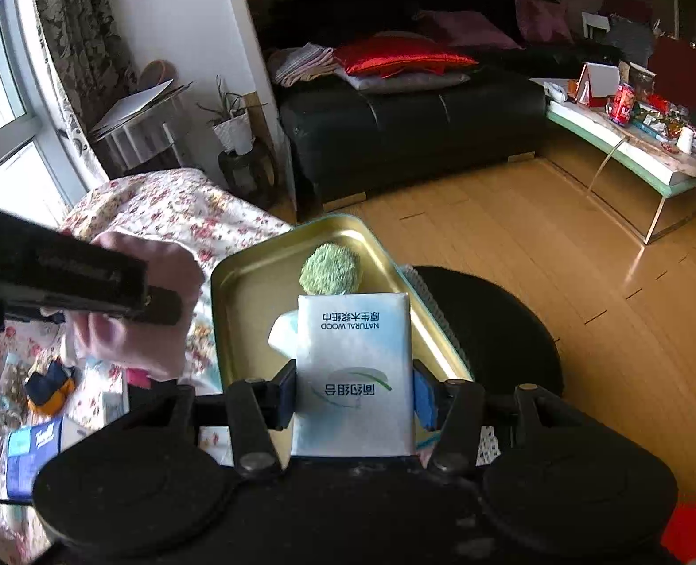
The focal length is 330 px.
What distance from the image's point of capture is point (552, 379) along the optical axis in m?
0.326

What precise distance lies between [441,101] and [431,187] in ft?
1.043

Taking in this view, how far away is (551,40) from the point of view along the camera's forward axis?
64.73 inches

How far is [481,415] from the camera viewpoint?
0.072 m

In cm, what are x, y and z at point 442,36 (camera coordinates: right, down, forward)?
(55.7, -149.0, 153.2)

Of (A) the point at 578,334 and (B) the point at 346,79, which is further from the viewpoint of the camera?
(B) the point at 346,79

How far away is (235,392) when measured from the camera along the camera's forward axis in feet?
0.280

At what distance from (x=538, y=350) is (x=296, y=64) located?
122.9 cm

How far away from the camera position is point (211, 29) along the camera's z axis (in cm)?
82.7

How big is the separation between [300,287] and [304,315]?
258 millimetres

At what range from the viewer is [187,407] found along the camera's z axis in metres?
0.073

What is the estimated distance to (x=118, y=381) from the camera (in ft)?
1.019

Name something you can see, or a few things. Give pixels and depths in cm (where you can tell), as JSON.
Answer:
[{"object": "white tissue pack", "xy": [355, 371], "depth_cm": 12.0}, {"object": "black sofa", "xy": [414, 123], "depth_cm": 93.1}, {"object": "ball", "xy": [332, 269], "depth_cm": 33.1}, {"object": "black round stool", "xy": [490, 331], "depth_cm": 38.4}, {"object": "blue tissue pack", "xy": [31, 450]}]

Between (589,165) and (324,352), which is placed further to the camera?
(589,165)

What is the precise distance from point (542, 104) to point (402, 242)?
811 mm

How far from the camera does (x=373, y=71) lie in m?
0.826

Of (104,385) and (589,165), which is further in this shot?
(589,165)

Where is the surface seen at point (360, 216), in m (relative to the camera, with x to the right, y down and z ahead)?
(0.042, -0.215, 1.071)
